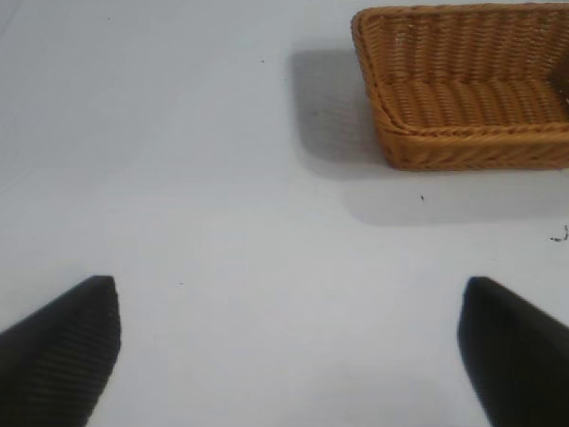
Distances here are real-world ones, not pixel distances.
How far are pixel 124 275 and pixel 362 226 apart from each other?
0.189 meters

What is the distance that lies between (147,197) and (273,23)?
0.269 meters

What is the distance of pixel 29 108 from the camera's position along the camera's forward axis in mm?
463

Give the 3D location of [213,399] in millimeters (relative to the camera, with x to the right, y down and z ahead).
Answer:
(-46, 120, 321)

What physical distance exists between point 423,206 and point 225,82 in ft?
0.766

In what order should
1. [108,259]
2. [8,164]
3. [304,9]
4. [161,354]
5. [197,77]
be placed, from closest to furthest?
[161,354]
[108,259]
[8,164]
[197,77]
[304,9]

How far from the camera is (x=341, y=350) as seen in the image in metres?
0.338

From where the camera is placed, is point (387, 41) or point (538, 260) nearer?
point (538, 260)

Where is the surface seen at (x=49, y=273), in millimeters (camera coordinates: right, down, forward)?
(-175, 44, 370)

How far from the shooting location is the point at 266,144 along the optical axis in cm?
44.6

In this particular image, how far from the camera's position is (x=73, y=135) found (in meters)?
0.445

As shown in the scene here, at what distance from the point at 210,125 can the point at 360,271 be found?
0.652ft

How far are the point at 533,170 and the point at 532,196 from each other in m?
0.029

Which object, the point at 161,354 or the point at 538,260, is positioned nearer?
the point at 161,354

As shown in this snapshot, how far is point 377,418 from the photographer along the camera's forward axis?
0.314 metres

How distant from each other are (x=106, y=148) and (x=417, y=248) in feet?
0.928

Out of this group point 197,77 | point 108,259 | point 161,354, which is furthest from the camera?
point 197,77

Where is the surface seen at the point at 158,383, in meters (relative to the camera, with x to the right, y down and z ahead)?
(-0.083, 0.111, 0.326)

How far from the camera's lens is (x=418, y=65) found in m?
0.484

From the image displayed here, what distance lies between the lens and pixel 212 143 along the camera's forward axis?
44.4 centimetres

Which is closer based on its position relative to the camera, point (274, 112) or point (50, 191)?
point (50, 191)

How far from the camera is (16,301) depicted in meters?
0.358

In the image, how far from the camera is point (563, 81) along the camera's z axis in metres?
0.485
